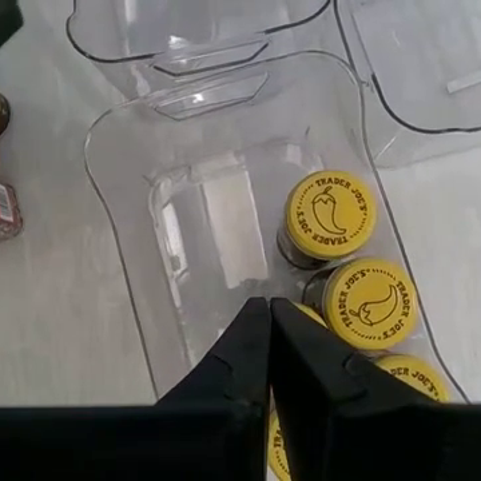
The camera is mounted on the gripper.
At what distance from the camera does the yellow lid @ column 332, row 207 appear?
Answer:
Roughly 238 millimetres from the viewpoint.
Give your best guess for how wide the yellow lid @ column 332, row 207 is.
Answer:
Probably around 49 millimetres.
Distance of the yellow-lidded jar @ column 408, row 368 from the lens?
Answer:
That's 229 millimetres.
